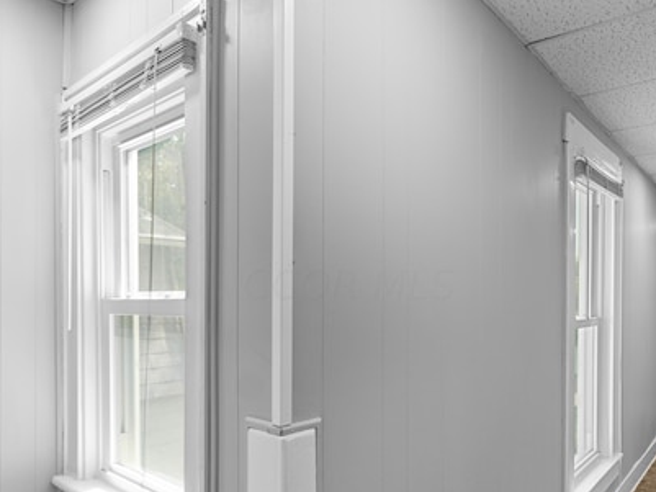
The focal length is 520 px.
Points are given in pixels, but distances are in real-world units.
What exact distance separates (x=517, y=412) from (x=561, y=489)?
0.69 meters

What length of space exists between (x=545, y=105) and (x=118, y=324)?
6.34 ft

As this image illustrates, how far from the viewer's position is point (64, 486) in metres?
1.69

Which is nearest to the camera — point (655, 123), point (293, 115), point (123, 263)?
point (293, 115)

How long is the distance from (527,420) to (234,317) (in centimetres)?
138

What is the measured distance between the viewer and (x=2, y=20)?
5.81 ft

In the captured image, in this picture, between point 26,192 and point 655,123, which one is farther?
point 655,123

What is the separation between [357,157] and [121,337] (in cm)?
111

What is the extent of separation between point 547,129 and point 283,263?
1654 millimetres

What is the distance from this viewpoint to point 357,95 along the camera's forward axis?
1270mm

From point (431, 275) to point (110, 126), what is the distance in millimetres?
1170

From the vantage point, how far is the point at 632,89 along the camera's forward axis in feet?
8.07

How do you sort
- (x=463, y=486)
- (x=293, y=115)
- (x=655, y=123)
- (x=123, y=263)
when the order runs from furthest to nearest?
(x=655, y=123) > (x=123, y=263) > (x=463, y=486) > (x=293, y=115)

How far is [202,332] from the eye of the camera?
4.09ft

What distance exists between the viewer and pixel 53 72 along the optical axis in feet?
6.22

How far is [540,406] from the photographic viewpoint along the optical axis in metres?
2.10

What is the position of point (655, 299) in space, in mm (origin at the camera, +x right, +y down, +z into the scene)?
(2735, 454, 4203)

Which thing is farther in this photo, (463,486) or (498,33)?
(498,33)

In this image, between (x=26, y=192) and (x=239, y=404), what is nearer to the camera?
(x=239, y=404)

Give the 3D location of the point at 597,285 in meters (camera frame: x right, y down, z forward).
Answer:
(1.66, 0.24, 3.11)

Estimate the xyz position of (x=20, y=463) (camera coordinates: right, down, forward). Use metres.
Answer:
(-1.02, 0.72, 1.71)

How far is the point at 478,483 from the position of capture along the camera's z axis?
164 centimetres

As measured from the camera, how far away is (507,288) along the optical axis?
188 centimetres
